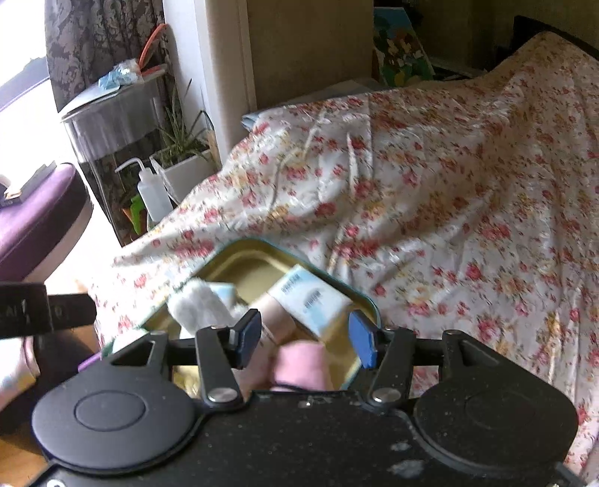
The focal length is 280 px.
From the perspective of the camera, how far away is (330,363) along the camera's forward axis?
261 millimetres

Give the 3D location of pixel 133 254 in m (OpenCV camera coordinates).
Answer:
(-0.260, 0.012, 0.362)

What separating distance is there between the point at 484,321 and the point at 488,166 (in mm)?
280

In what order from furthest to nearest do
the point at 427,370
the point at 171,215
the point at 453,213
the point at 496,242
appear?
the point at 171,215
the point at 453,213
the point at 496,242
the point at 427,370

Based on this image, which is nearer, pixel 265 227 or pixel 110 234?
pixel 265 227

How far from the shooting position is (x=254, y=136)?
0.384m

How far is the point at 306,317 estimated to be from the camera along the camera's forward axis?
0.266 metres

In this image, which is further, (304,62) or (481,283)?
(304,62)

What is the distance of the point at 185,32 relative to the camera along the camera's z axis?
42.0cm

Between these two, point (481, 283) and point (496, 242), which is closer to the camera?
point (481, 283)

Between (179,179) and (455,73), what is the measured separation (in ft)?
2.927

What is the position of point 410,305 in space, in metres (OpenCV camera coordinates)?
(0.117, 0.067, 0.298)

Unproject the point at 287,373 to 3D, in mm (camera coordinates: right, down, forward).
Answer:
(-17, 109, 224)

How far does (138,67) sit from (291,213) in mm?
608

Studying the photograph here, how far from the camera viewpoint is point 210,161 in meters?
0.570

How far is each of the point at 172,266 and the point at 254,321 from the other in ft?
0.932

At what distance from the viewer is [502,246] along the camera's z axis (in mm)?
325

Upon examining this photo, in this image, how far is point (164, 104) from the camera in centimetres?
69.0

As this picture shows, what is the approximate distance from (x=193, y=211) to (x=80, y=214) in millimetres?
557

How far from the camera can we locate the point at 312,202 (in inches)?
13.60

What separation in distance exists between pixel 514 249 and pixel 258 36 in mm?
527

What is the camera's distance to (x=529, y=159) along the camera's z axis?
0.420 m

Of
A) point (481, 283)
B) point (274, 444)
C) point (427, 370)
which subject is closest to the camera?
point (274, 444)
